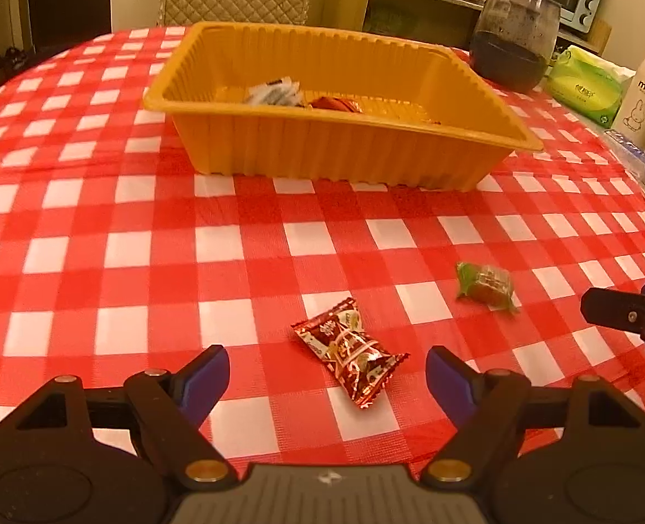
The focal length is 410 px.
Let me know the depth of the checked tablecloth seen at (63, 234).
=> 22.3 centimetres.
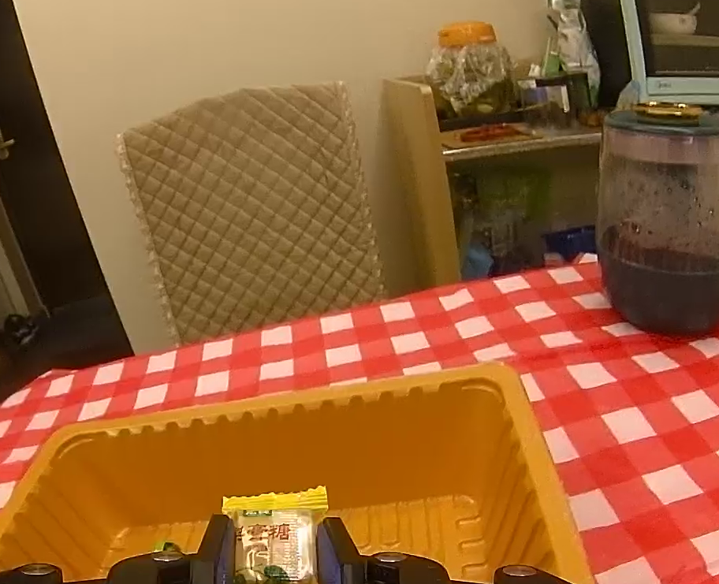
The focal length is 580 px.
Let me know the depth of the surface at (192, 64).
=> 117.6 centimetres.
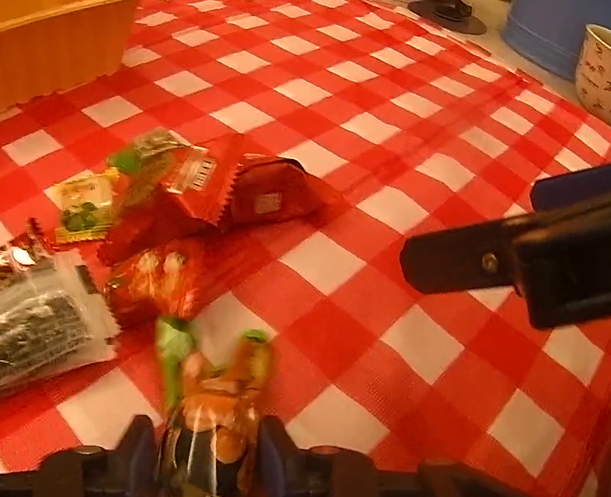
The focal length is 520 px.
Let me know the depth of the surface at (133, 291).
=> 18.1 centimetres.
